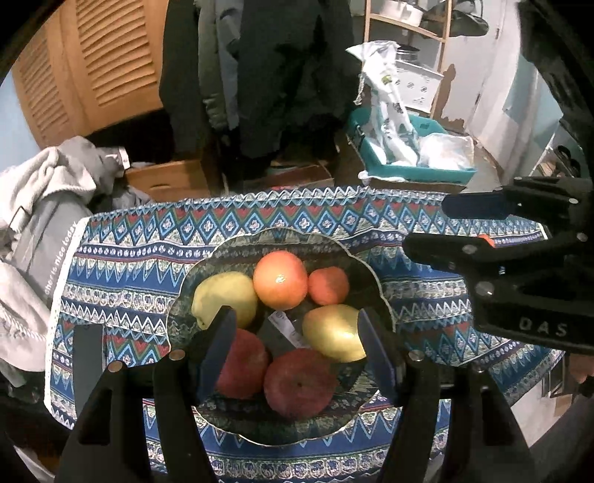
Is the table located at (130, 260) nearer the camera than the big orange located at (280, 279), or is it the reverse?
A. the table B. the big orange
B

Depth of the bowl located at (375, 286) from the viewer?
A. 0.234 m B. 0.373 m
A

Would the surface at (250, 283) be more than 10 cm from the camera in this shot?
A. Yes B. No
A

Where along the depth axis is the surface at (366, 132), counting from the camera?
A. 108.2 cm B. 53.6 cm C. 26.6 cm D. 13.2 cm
B

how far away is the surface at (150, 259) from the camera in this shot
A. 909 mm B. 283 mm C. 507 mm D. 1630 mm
B

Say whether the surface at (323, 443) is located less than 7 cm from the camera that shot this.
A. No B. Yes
A

